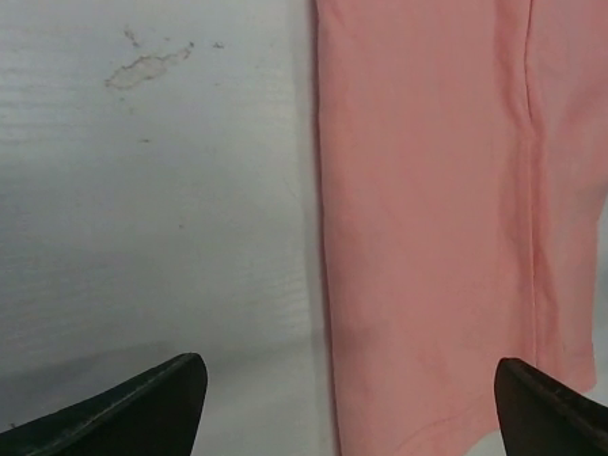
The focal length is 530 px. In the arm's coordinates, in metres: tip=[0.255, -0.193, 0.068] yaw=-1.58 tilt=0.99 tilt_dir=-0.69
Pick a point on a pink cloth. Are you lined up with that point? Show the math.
Pink cloth: pixel (475, 87)
Spot straight below the gripper: (252, 335)
Error right in the image ~ 0.107 m
Error up in the image ~ 0.097 m
Image right, in the arm's axes = (cos(yaw), sin(yaw)) = (cos(-1.58), sin(-1.58)) = (-0.009, -1.000)
Image up, in the arm's axes = (-sin(yaw), cos(yaw)) = (1.000, -0.009)
Move = error right * image right + error up * image up = 0.107 * (-0.009, -1.000) + 0.097 * (1.000, -0.009) = (0.096, -0.108) m
Target = tip + move = (0.255, -0.193) + (0.096, -0.108) = (0.351, -0.301) m
Distance to move = sqrt(0.096**2 + (-0.108)**2) = 0.144 m
Lined up (within 0.02 m)? 0.144 >= 0.02, so no
